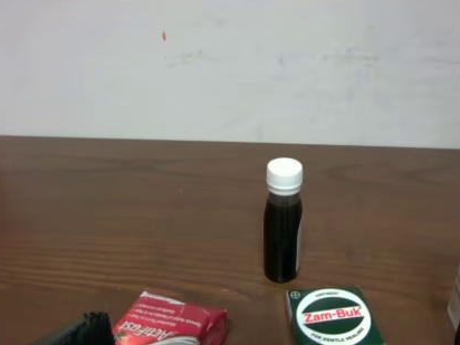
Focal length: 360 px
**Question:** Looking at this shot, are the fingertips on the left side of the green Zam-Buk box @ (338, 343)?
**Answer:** Yes

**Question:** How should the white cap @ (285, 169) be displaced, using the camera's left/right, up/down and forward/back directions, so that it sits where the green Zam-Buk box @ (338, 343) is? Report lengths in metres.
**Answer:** Right 0.037 m, down 0.127 m and back 0.034 m

